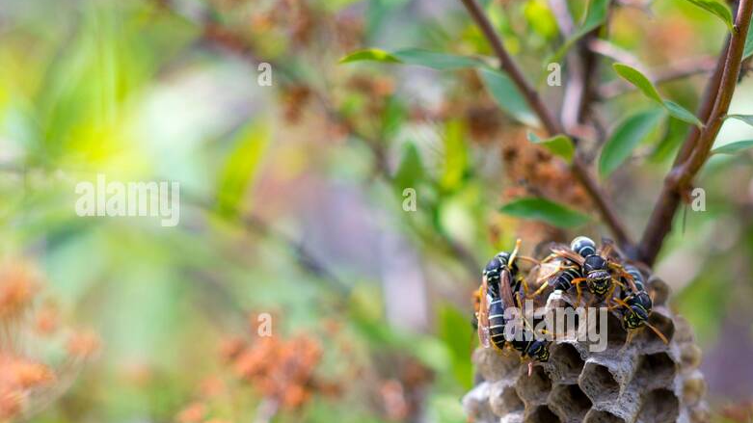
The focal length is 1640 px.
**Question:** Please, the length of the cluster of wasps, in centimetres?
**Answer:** ~2.6 cm

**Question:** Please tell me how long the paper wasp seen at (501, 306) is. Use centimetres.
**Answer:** ~1.6 cm

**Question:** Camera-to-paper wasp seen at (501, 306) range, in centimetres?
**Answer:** ~25.1 cm

